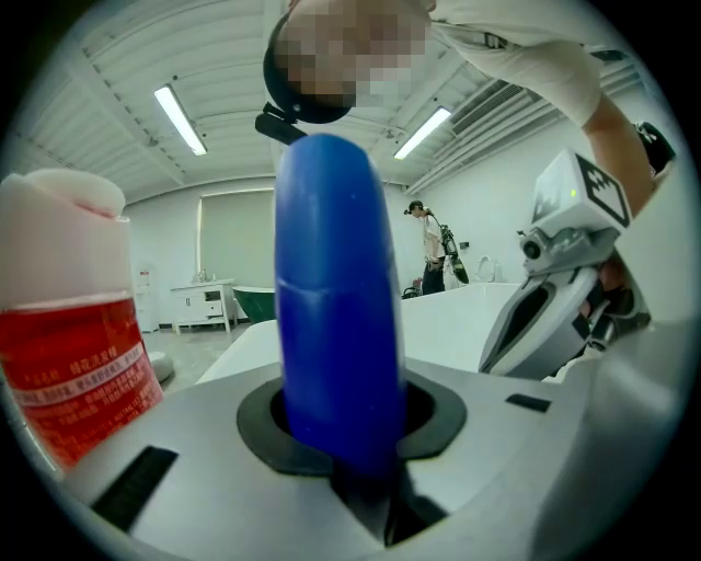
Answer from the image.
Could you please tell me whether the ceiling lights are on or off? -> The ceiling lights are on.
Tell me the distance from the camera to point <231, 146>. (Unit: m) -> 2.01 m
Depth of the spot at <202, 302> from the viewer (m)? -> 2.19 m
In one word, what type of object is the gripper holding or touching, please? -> Bottle
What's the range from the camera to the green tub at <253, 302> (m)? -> 2.29 m
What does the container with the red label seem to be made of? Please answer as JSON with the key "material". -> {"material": "plastic"}
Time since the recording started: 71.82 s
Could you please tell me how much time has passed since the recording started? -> 71.82 seconds
